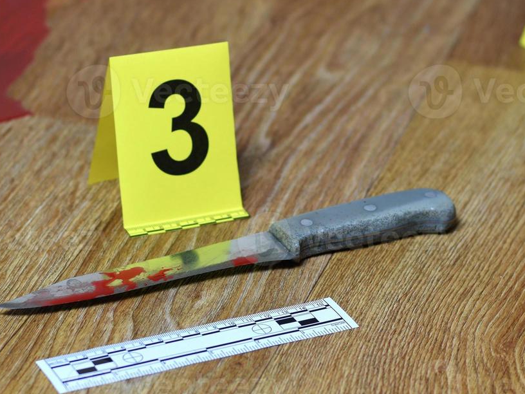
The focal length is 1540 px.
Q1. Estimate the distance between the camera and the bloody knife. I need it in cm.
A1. 75.8 cm

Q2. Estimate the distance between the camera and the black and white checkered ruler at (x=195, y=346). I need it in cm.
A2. 71.5 cm

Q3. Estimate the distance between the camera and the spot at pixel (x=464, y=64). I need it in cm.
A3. 94.3 cm

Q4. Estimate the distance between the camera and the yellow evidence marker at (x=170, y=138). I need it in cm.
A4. 77.0 cm

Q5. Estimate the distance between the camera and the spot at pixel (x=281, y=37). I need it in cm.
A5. 96.3 cm

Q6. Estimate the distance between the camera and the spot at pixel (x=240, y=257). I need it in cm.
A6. 75.1 cm

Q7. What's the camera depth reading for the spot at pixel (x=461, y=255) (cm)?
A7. 78.4 cm

